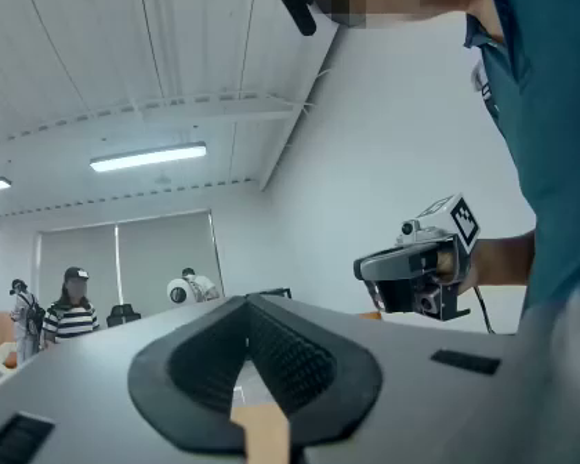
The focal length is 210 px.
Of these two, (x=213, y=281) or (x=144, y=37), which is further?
(x=213, y=281)

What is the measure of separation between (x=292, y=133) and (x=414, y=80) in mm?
1624

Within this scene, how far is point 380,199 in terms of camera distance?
151.9 cm

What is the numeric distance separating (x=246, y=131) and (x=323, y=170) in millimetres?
1005

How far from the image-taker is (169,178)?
2063 mm

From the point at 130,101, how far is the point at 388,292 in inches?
81.95

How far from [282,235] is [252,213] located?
2.105 ft

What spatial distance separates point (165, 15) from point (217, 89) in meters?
0.779

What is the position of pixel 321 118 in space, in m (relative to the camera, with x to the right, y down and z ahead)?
(0.331, -1.050, 1.794)

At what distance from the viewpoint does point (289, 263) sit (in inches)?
139.28

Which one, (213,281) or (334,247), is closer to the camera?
(334,247)

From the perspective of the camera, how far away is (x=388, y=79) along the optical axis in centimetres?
107.3

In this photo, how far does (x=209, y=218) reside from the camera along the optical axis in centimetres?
335.8

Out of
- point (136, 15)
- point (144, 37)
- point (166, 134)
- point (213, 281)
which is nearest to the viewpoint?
point (136, 15)

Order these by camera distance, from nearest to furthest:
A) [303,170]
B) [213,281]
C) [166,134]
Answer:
[166,134]
[303,170]
[213,281]

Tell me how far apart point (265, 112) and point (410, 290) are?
1.949 metres

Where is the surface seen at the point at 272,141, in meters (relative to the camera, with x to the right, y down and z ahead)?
(-0.195, -1.171, 2.536)

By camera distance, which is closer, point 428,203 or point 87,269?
point 428,203

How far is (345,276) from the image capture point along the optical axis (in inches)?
85.52

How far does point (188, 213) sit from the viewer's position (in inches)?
125.82

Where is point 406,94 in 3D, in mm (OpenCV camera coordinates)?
(729, -755, 1024)

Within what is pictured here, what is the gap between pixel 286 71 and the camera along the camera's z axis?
4.964 feet

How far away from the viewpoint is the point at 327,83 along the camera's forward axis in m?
1.536
